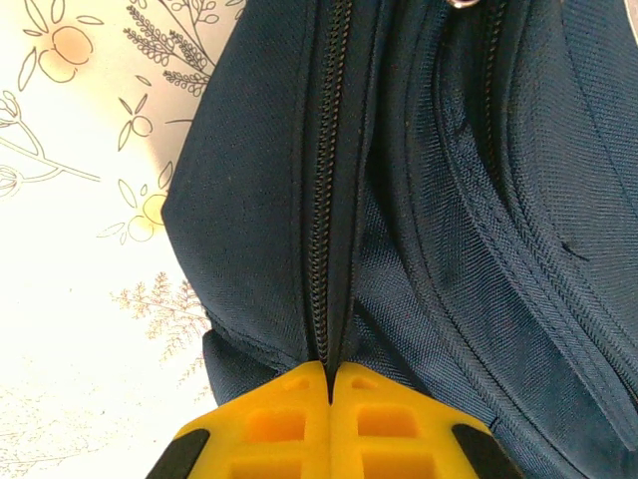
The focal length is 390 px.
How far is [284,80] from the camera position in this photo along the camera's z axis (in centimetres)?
10.0

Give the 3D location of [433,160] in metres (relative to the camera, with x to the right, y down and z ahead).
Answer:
(0.034, -0.025, 0.120)

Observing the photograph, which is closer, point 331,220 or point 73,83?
point 331,220

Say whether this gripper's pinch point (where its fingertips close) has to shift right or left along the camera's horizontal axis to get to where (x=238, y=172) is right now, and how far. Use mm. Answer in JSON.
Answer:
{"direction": "left", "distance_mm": 26}

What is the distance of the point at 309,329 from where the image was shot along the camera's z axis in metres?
0.10

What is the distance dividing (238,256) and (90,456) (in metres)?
0.12

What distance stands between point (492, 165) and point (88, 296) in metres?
0.15

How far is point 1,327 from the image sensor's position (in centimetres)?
12.9

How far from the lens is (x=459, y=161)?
0.12 m

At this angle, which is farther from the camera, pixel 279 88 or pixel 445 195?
pixel 445 195

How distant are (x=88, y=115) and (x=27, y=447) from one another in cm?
12.4

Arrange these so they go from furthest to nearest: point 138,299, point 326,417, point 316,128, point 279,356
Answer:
1. point 138,299
2. point 279,356
3. point 316,128
4. point 326,417

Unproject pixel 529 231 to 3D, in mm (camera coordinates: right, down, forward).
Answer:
(68, -3, 127)

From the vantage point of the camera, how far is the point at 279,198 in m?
0.10

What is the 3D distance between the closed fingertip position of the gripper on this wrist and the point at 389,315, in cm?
4.2

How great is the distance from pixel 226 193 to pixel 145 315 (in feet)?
0.23

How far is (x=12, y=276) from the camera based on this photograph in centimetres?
12.7

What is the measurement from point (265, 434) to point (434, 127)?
9.6 centimetres

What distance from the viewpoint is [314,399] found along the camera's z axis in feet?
0.24

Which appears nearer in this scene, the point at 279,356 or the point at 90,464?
the point at 279,356

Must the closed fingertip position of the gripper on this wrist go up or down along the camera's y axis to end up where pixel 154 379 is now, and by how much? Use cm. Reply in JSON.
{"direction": "down", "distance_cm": 2.4}

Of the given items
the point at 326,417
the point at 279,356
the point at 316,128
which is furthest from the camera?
the point at 279,356

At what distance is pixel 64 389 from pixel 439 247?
0.15m

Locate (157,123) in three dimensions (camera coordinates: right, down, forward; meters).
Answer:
(-0.058, -0.041, 0.136)

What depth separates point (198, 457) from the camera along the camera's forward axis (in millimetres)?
56

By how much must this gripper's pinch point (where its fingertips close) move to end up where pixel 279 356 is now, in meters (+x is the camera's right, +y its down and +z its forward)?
(-0.015, 0.001, 0.024)

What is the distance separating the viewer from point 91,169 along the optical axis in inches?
5.12
